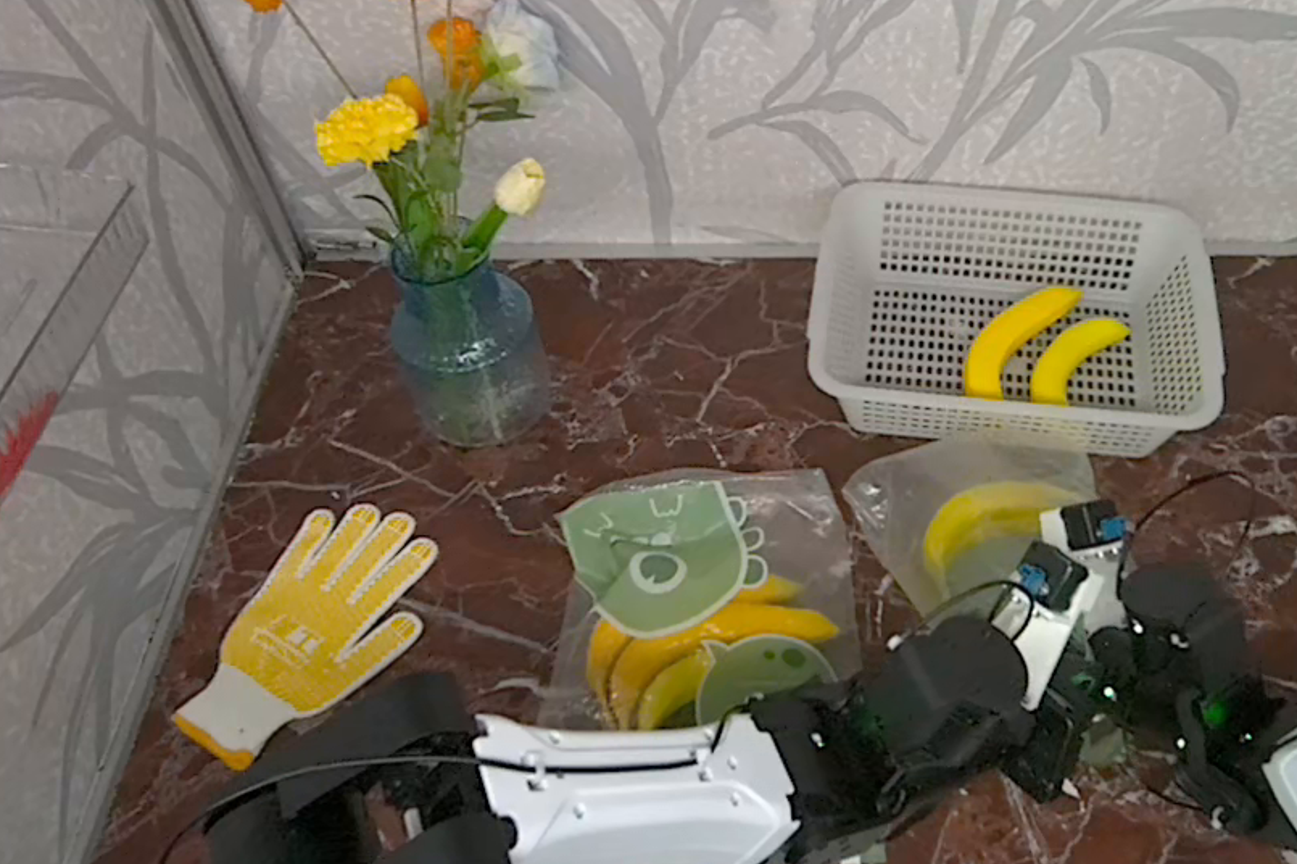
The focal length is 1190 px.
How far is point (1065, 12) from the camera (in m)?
1.067
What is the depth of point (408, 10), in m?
0.948
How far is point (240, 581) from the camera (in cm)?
99.5
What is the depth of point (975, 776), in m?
0.681
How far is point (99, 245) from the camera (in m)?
0.742
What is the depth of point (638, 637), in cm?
91.5
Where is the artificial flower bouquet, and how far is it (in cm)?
(411, 136), 88.1 cm
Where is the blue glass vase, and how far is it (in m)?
(468, 352), 1.002 m
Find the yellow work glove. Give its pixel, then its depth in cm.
(326, 621), 95.8 cm
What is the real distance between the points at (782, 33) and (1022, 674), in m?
0.666
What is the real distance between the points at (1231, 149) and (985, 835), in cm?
70.8
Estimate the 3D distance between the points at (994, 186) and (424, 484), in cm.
62.6
